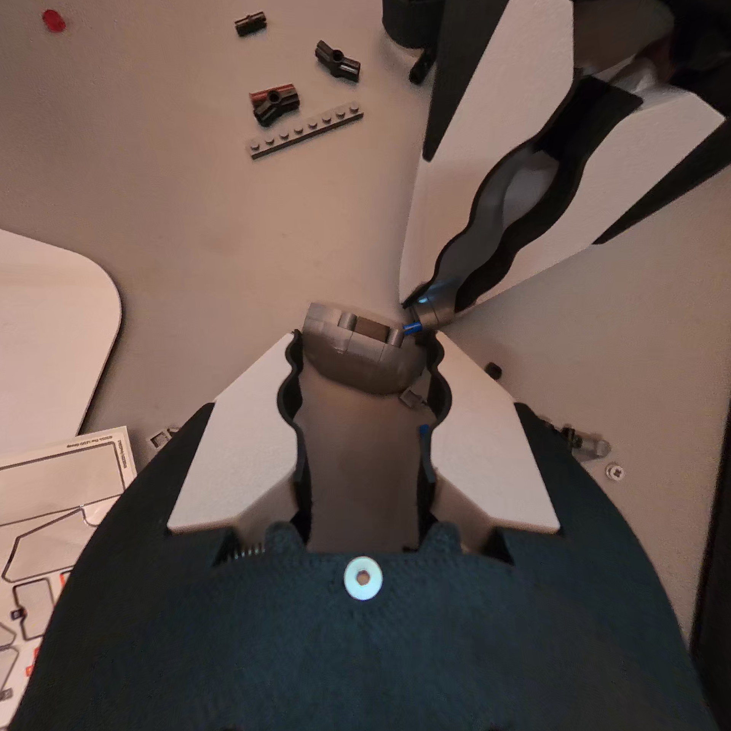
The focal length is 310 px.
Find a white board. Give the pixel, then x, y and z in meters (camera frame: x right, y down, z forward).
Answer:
(47, 316), at (-0.145, -0.022, 0.140)

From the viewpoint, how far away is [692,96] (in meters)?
0.080

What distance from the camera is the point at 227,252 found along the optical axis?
0.504ft

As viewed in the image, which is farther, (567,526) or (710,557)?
(710,557)

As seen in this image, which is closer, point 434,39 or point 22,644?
point 22,644

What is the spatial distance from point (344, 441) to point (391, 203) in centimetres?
12.8

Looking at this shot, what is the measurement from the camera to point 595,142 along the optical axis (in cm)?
9.0

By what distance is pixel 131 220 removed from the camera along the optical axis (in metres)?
0.149

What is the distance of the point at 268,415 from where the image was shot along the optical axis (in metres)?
0.086

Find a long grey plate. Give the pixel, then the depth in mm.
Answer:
(306, 134), 159 mm

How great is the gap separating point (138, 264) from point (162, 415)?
0.074 m

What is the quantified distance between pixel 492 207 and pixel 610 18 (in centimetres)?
8.6

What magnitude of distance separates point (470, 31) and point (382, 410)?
134mm

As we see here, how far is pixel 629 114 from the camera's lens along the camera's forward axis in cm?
8.4

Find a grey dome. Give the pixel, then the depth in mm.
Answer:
(356, 356), 146 mm

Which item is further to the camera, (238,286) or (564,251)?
(238,286)

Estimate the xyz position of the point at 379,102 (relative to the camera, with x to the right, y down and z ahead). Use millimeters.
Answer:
(7, -144, 168)

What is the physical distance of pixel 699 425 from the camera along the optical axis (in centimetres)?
17.4

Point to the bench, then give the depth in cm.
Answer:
(198, 198), 15.4 cm

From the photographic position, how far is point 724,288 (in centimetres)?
18.3

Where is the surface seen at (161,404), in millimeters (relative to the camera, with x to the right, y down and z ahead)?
(-96, 18, 145)

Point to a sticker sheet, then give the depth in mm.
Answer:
(59, 494), 130 mm
